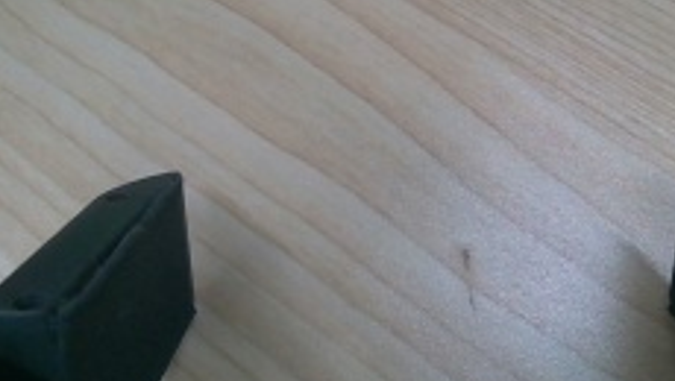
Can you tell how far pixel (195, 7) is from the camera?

13.3 cm

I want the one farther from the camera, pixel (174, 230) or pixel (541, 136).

pixel (541, 136)

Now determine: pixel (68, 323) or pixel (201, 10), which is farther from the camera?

pixel (201, 10)

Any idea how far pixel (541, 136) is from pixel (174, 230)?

6.7 cm

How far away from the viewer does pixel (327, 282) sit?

10.5 cm

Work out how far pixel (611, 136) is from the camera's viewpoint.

11.4 cm

